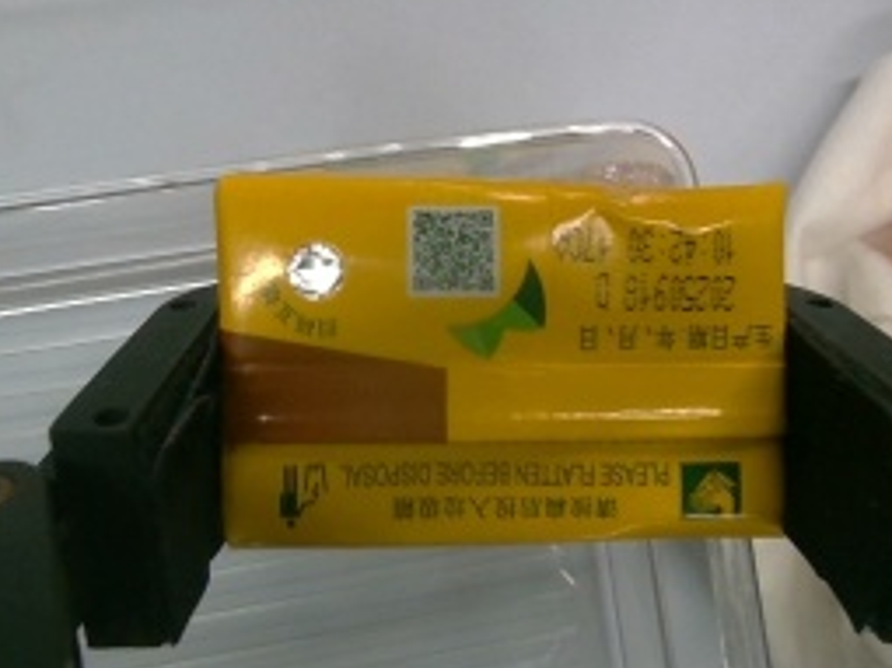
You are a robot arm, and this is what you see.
Guess how far the yellow carton is from the lens. Answer in inches.
3.2
Could you tell me the width of the yellow carton in inches?
1.6
Quick question, how long is the yellow carton in inches?
2.4
